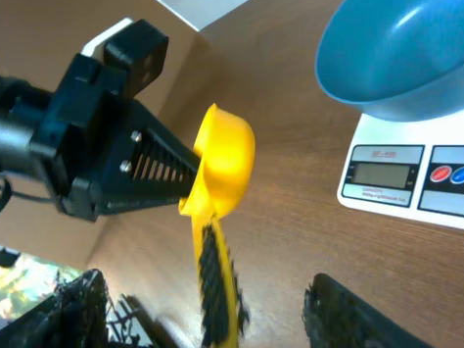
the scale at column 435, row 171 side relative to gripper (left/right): Right.
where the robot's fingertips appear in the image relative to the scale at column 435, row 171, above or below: Below.
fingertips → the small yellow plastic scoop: 0.09 m.
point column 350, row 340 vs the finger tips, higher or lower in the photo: Lower.
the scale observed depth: 0.25 m.
